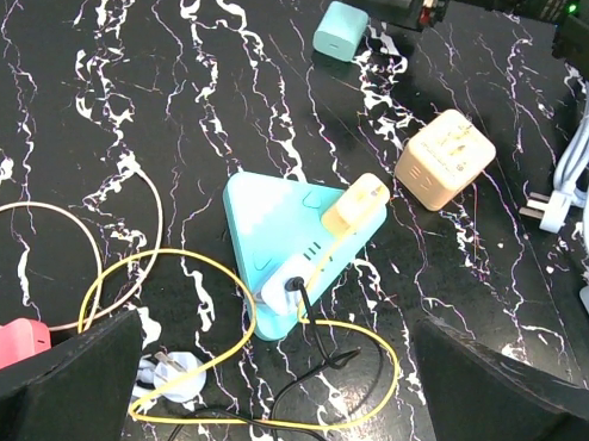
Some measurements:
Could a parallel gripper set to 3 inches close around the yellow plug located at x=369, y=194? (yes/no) Yes.
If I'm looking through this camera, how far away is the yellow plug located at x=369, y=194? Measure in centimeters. ~33.9 centimeters.
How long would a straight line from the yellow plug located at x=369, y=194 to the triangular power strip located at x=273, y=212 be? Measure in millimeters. ~77 millimeters.
